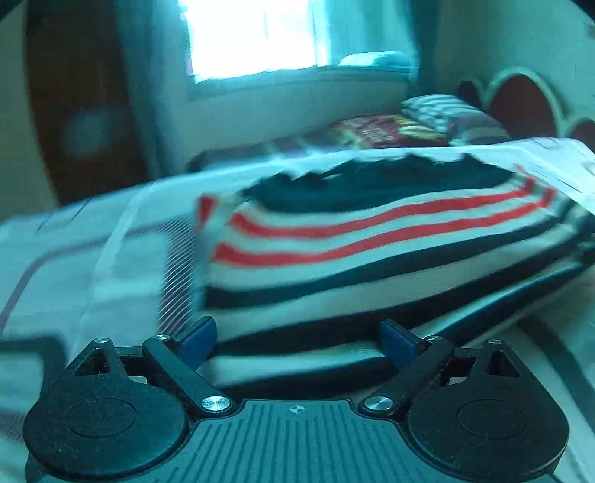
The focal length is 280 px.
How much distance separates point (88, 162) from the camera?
141.1cm

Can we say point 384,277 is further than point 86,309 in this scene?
No

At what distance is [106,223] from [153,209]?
6.9 centimetres

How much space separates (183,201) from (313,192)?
0.16 metres

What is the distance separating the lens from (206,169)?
1302 millimetres

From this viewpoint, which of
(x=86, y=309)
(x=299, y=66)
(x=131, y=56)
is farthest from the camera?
(x=299, y=66)

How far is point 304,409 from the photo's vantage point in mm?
62

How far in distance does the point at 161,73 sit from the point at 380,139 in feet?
4.28

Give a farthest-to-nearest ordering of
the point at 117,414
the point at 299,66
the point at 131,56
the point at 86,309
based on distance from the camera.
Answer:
the point at 299,66 > the point at 131,56 > the point at 86,309 > the point at 117,414

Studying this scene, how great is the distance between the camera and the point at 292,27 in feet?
4.68

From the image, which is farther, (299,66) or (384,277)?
(299,66)

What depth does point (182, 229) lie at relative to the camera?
265 millimetres

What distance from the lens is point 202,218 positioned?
250mm

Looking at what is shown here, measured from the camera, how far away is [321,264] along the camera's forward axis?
172 millimetres

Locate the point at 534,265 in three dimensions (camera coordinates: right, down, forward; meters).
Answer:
(0.178, 0.004, 0.156)

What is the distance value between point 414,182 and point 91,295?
359mm

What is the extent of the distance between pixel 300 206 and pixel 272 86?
1.69 metres

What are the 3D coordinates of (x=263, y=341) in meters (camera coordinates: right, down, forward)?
(-0.019, 0.041, 0.134)

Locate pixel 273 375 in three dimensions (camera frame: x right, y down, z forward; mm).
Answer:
(-11, 48, 108)

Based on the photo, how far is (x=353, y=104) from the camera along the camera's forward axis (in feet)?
5.68

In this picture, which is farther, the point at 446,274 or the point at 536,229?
the point at 536,229

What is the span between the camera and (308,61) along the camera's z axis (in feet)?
5.25

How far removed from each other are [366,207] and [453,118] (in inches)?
59.60
